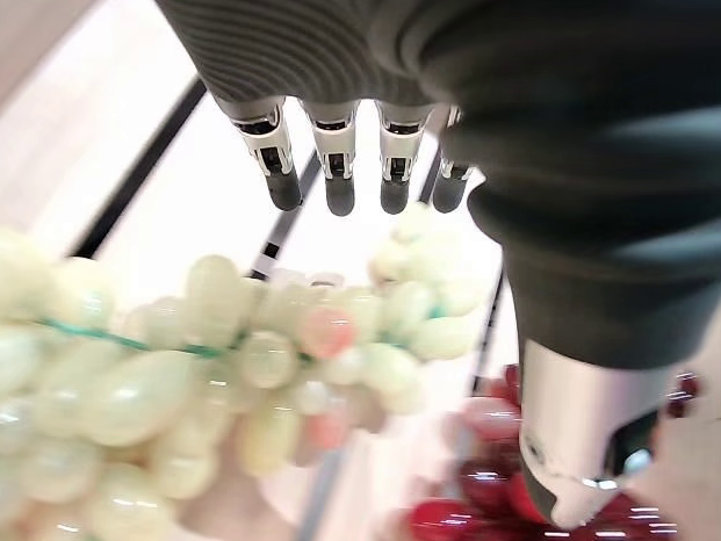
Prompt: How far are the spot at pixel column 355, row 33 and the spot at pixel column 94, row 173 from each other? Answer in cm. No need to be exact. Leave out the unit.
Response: 17

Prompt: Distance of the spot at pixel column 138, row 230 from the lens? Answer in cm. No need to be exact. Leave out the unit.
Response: 18

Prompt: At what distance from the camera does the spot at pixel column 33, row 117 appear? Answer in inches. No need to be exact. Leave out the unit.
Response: 7

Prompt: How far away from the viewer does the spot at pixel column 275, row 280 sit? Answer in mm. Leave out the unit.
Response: 191

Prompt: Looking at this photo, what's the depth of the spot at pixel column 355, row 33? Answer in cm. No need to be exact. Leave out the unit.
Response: 6

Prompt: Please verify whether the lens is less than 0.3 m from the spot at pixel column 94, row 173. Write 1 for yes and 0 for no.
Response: 1

